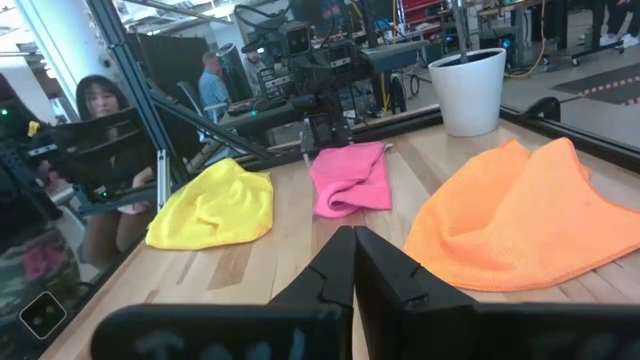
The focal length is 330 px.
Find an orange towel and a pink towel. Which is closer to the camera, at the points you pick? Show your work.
Orange towel: at (516, 228), depth: about 30.0 cm
Pink towel: at (347, 169), depth: about 60.3 cm
Depths: 30.0 < 60.3
Closer: orange towel
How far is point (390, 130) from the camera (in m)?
0.741
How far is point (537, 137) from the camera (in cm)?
54.0
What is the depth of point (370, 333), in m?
0.082
